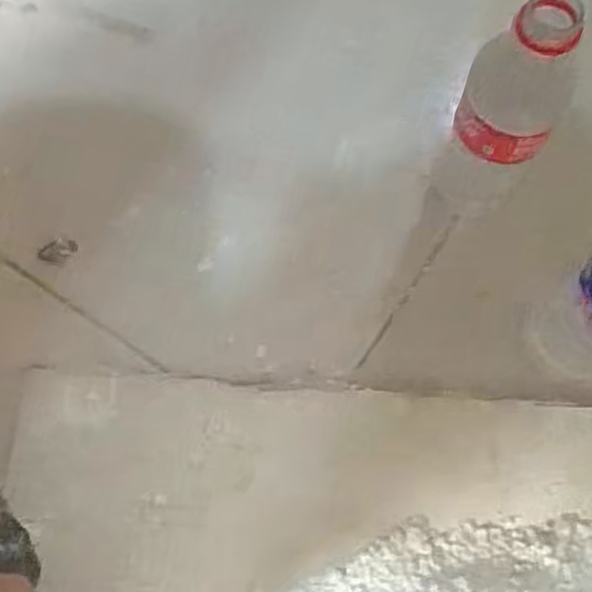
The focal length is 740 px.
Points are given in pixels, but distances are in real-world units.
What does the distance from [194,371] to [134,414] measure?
0.141ft

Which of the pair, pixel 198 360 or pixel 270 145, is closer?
pixel 198 360

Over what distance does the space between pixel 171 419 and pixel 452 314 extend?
18.6cm

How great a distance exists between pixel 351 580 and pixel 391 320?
0.513ft

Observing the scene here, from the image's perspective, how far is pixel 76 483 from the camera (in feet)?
1.465

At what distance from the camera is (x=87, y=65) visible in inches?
21.91

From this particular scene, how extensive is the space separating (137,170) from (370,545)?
29.3cm

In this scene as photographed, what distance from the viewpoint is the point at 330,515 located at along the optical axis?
0.432m

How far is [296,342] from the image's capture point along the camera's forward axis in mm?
474

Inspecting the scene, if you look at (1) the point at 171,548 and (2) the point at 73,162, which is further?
(2) the point at 73,162

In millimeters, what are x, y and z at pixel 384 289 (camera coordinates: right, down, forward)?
(58, -4, 481)

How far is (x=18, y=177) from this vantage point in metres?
0.523

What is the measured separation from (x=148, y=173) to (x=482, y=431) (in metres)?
0.282

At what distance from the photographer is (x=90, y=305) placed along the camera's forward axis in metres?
0.489

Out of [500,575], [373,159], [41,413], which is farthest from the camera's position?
[373,159]

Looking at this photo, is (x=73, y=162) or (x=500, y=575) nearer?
(x=500, y=575)

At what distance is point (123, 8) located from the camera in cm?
55.5

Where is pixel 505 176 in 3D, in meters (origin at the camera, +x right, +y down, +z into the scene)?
(0.133, -0.076, 0.461)

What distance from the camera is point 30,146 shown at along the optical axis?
53.1 cm

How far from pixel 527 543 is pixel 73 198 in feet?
1.194

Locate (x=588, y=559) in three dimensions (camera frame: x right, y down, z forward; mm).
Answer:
(160, 144, 404)

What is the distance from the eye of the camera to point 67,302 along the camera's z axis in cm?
49.0

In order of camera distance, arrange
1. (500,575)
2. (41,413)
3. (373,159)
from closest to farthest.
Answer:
(500,575) → (41,413) → (373,159)
